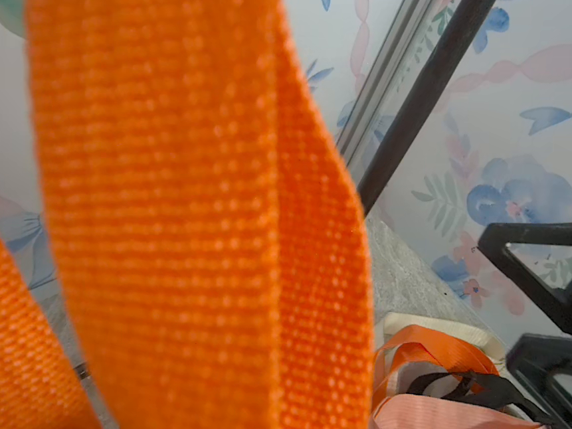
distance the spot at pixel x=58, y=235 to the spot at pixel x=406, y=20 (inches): 27.2
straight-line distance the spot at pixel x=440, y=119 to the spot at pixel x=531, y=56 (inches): 5.9
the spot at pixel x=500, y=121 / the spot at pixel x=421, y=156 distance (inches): 5.5
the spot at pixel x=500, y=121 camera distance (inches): 25.0
